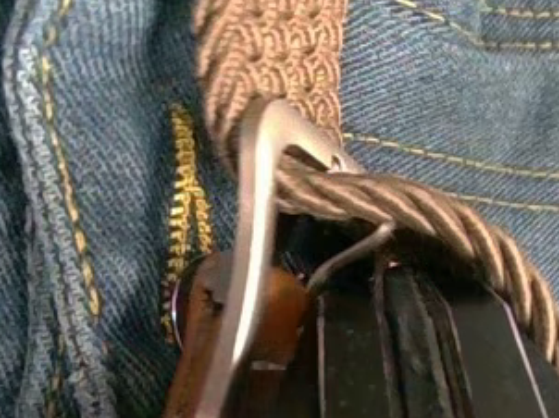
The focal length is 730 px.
Is the point at 313,128 nearer to the camera than the point at 345,407, or the other way round?
Options: the point at 313,128 | the point at 345,407
=> the point at 345,407
Give me the range from the camera to the silver buckle at pixel 248,272.
Options: 4.2 cm | 11.5 cm | 8.2 cm | 5.9 cm
=> 8.2 cm
Which is the more faraway one, the point at 493,417 or the point at 26,45?
Options: the point at 26,45 | the point at 493,417
=> the point at 26,45
If I'm looking through this camera, how far away is the point at 45,411?
Options: 33.0 cm | 17.3 cm | 62.8 cm | 9.1 cm
=> 9.1 cm
Given the point at 322,383 and the point at 2,398, return the one farther from the camera.
Options: the point at 322,383 | the point at 2,398
=> the point at 2,398
